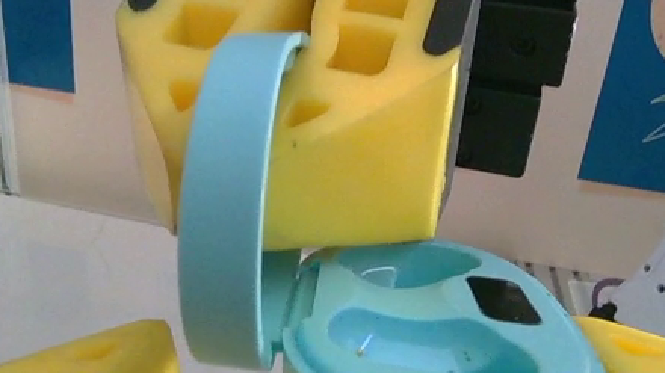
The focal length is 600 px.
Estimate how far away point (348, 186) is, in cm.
8.4
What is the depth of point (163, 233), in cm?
72.8
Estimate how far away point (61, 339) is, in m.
0.544
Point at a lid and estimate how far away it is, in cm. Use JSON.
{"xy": [236, 287], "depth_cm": 6.1}
